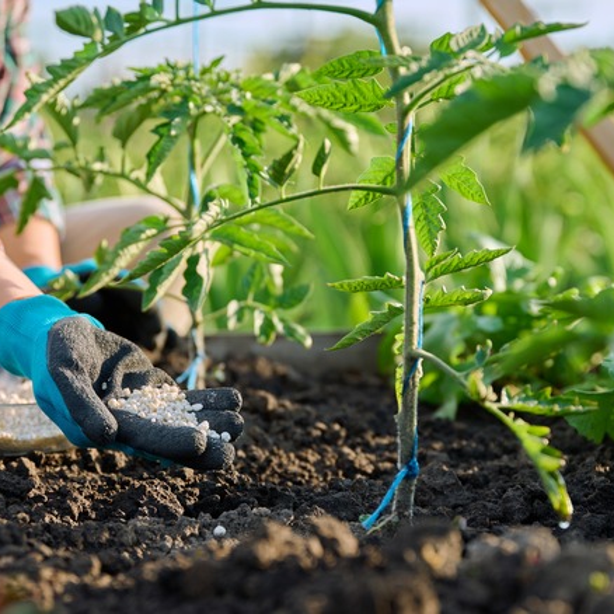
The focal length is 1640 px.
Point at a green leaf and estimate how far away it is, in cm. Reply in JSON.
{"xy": [473, 118], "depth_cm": 87.0}
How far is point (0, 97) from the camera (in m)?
1.771
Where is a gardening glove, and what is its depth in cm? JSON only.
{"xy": [98, 380], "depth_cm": 123.0}
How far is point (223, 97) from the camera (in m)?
1.267
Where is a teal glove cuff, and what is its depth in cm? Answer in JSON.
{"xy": [25, 330], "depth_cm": 123.5}
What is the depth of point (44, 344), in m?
1.209
